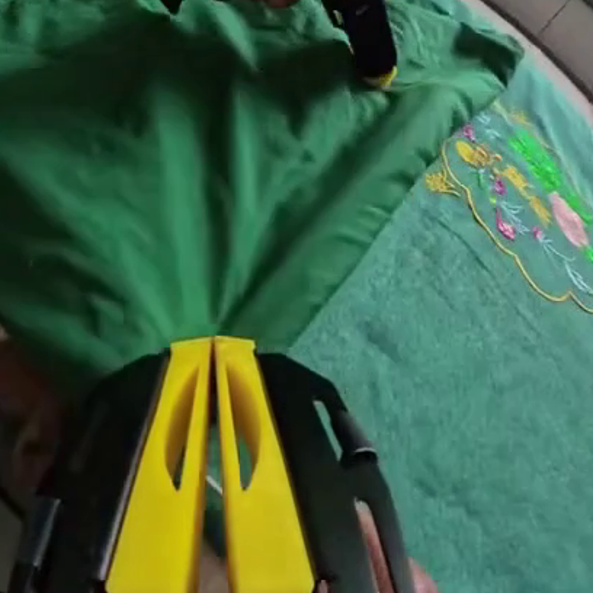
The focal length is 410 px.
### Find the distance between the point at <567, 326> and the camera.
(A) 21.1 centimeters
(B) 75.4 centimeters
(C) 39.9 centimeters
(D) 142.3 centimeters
(C)

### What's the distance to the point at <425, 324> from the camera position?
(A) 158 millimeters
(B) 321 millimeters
(B)

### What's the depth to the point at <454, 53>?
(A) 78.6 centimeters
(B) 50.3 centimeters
(B)

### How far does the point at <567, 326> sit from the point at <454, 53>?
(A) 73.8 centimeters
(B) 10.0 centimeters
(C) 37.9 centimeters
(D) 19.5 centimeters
(C)

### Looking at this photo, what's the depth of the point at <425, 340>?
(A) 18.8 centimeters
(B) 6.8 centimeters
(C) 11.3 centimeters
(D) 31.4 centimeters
(D)

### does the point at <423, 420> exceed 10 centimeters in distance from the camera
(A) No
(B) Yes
(B)

